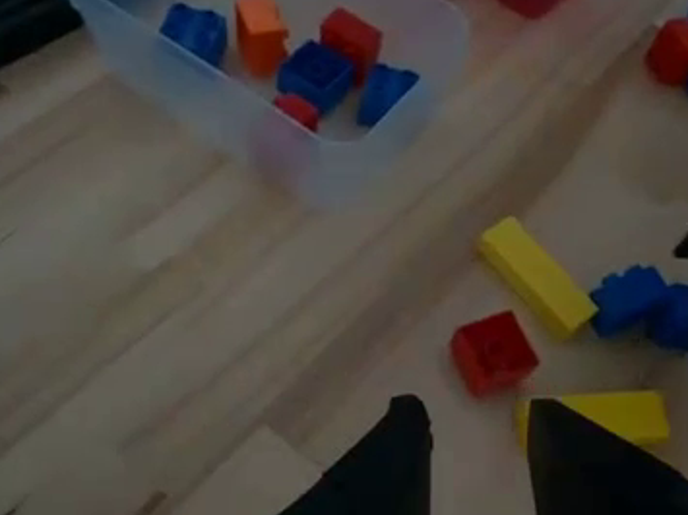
(1) If you cut out the yellow block at column 524, row 264 and the blue block at column 316, row 70 and pasted them in a row reversing their left-to-right order, which would be leftmost, the yellow block at column 524, row 264 or the blue block at column 316, row 70?
Solution: the yellow block
(2) If the photo were rotated 180 degrees, which side of the blue block at column 316, row 70 would the yellow block at column 524, row 264 be on, left or right?
Solution: left
(3) If a waterline drawn on the image rose steadily from its bottom edge, which of the blue block at column 316, row 70 or the yellow block at column 524, row 264 would it reach last?
Solution: the blue block
